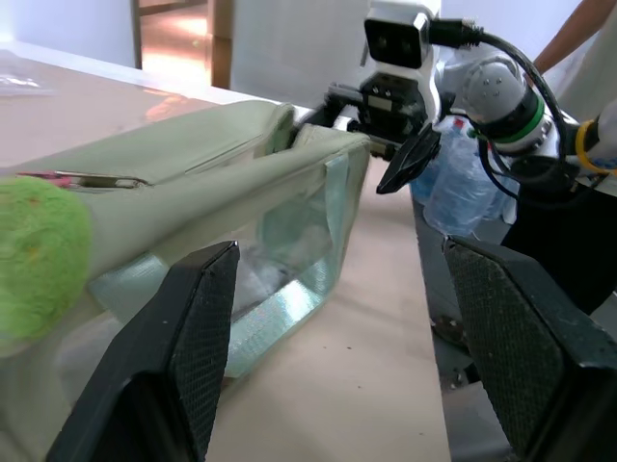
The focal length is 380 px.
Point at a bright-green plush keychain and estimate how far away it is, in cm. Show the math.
Position in the image: (39, 254)
Endpoints: (45, 180), (45, 333)
Apparent span = 333 - 180 = 153 px
Real span ≈ 4.4 cm
Depth = focal length * real span / apparent span = 380 * 4.4 / 153 = 10.9 cm
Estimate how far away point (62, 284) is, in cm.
10.7
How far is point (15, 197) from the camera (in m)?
0.103
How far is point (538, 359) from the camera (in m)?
0.062
